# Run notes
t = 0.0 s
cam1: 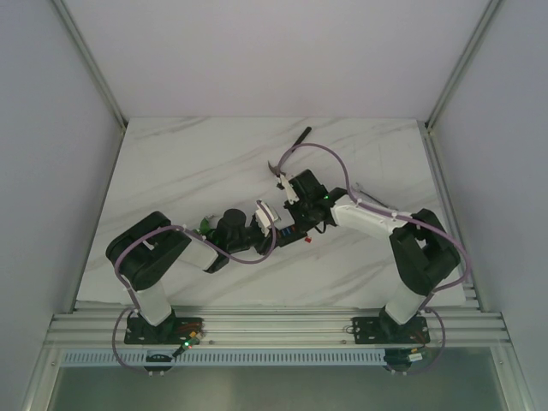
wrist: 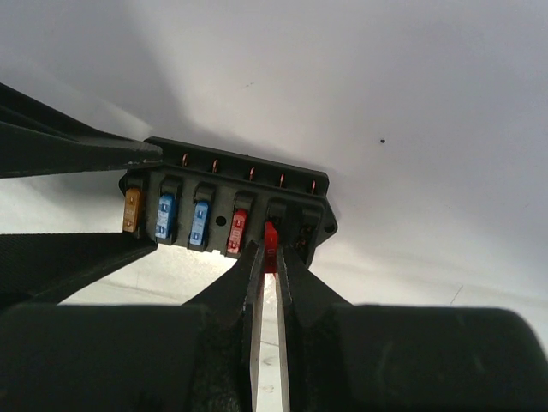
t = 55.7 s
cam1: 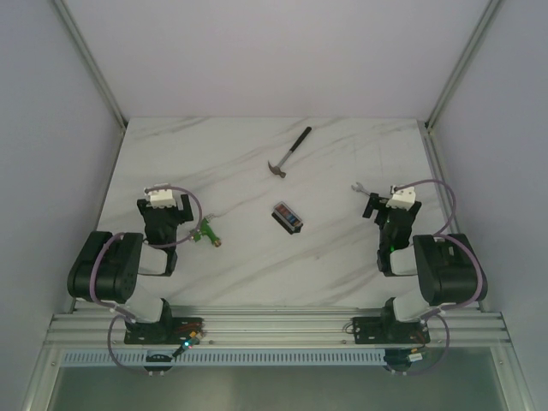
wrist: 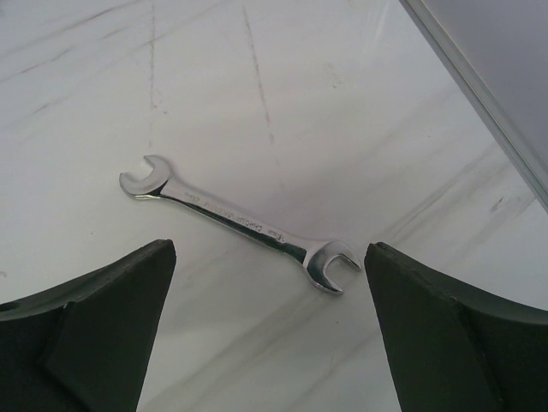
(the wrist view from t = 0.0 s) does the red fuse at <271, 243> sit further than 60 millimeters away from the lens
yep
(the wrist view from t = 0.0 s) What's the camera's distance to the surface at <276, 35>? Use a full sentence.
The surface at <276, 35> sits 151 millimeters from the camera.
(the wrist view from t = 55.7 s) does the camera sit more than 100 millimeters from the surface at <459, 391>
nope
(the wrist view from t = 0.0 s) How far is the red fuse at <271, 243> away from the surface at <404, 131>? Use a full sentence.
Measured in 3D, the distance from the red fuse at <271, 243> to the surface at <404, 131> is 85 millimeters.
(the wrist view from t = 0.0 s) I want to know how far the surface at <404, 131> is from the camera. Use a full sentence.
The camera sees the surface at <404, 131> at a depth of 162 millimeters.
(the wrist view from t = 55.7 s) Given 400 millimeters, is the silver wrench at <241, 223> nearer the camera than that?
yep
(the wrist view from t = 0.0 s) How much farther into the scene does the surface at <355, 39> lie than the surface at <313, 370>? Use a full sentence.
The additional distance from the camera to the surface at <355, 39>, beyond the surface at <313, 370>, is 97 millimeters.
